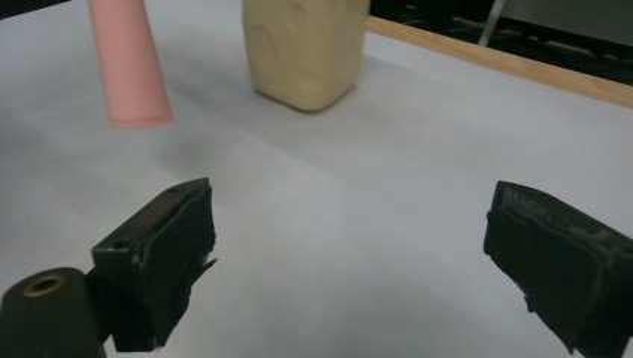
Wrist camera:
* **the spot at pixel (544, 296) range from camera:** 73 millimeters
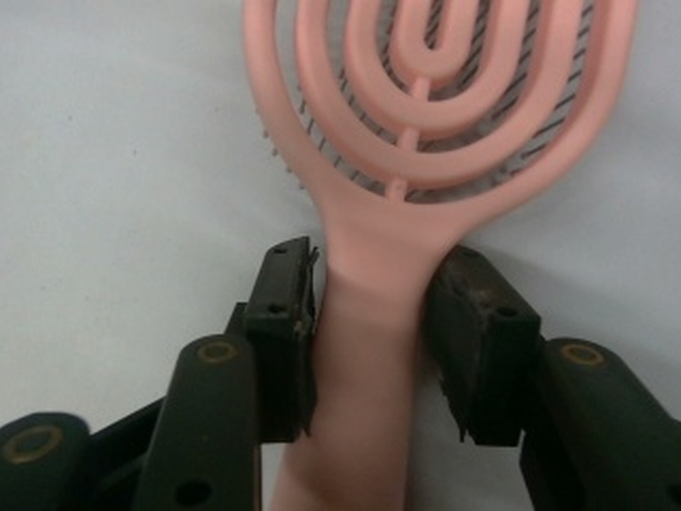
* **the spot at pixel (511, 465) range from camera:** 103 millimeters
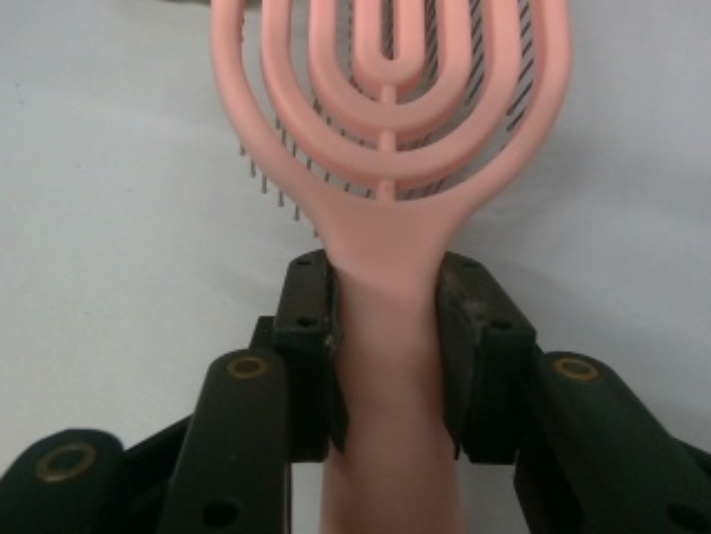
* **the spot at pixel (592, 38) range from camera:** 143 millimeters
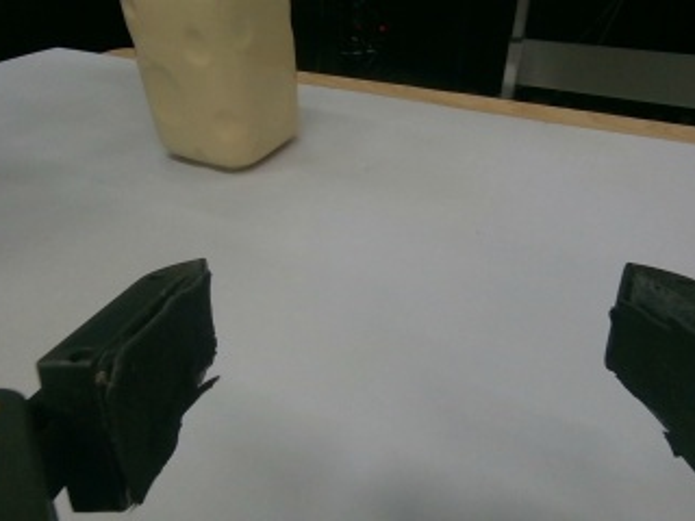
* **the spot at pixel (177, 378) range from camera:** 80 millimeters
